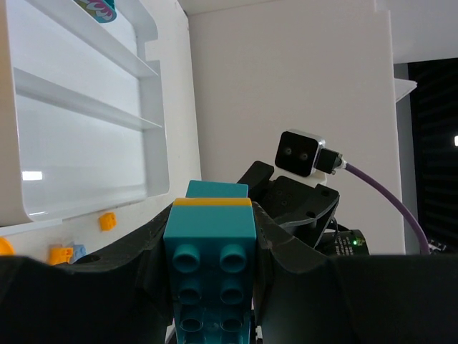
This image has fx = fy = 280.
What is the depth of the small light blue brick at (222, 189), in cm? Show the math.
Real size ≈ 3.0 cm
Edges: (187, 189), (247, 189)
Size in pixels = 247 - 187 = 60 px
Distance from the camera = focal length * real size / size in pixels = 280 * 3.0 / 60 = 14.0 cm
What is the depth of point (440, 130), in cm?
295.5
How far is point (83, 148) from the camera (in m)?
0.287
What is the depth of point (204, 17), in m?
0.796
